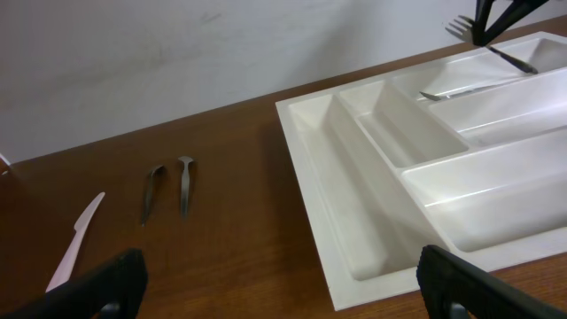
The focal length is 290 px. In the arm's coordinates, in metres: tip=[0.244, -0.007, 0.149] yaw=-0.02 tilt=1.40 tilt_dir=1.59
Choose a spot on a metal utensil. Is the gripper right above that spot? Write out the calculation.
Metal utensil: pixel (183, 159)
Spot straight below the gripper: below the image
Offset right in the image ≈ -0.205 m
Offset up in the image ≈ 0.328 m
Image right, in the arm's axes = (cos(yaw), sin(yaw)) = (cos(-0.02), sin(-0.02)) = (1.000, -0.020)
Image up, in the arm's axes = (-sin(yaw), cos(yaw)) = (0.020, 1.000)
Move = offset right × image right + offset up × image up = -0.205 × (1.000, -0.020) + 0.328 × (0.020, 1.000) = (-0.198, 0.332) m
New position = tip + move = (0.244, -0.007) + (-0.198, 0.332) = (0.046, 0.325) m
Distance to move = √((-0.198)² + 0.332²) = 0.387 m
Lined up (within 0.02 m)? 0.387 ≥ 0.02, so no
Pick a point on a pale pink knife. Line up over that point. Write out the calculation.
Pale pink knife: pixel (62, 275)
Spot straight below the gripper: below the image
Offset right in the image ≈ -0.298 m
Offset up in the image ≈ 0.131 m
Image right, in the arm's axes = (cos(yaw), sin(yaw)) = (cos(-0.02), sin(-0.02)) = (1.000, -0.020)
Image up, in the arm's axes = (-sin(yaw), cos(yaw)) = (0.020, 1.000)
Move = offset right × image right + offset up × image up = -0.298 × (1.000, -0.020) + 0.131 × (0.020, 1.000) = (-0.295, 0.137) m
New position = tip + move = (0.244, -0.007) + (-0.295, 0.137) = (-0.051, 0.130) m
Distance to move = √((-0.295)² + 0.137²) = 0.325 m
Lined up before the move (within 0.02 m)? 0.325 ≥ 0.02, so no
